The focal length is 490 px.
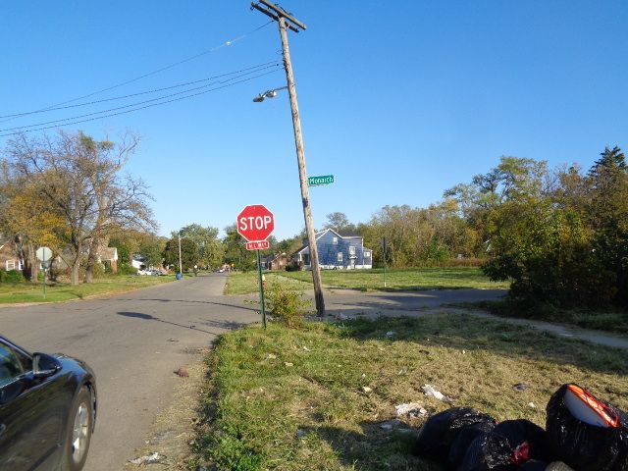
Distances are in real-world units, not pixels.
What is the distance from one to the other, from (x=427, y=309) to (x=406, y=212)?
61505 millimetres

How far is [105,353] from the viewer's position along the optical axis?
31.6 feet

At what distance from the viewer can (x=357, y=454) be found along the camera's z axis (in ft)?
13.2

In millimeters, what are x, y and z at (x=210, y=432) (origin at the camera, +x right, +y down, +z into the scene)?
(-1027, 1952, 4879)

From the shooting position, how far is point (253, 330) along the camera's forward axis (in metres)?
11.0

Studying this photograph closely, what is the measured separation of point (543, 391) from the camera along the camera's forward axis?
588 centimetres

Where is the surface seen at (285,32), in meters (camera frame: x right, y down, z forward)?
(-0.80, -5.62, 13.63)

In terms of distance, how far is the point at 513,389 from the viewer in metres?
5.93

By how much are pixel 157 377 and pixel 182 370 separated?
394 mm

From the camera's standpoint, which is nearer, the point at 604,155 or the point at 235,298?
the point at 235,298

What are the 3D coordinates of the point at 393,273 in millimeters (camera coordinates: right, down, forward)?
(8000, 3779, 49188)

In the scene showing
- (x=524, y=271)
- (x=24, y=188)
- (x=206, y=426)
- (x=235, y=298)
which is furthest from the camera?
(x=24, y=188)

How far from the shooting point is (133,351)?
32.2ft

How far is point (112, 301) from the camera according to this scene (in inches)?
953

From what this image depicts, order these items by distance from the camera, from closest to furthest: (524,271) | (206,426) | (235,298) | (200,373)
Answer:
(206,426), (200,373), (524,271), (235,298)

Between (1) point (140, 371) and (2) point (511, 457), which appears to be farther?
(1) point (140, 371)

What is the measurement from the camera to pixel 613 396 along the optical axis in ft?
18.5

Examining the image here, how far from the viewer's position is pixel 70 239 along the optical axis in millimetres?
41875

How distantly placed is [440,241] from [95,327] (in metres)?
64.0

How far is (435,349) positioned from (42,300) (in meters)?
23.1

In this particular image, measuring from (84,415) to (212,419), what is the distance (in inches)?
54.0

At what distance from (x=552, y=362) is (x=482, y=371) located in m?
1.34

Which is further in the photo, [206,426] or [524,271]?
[524,271]
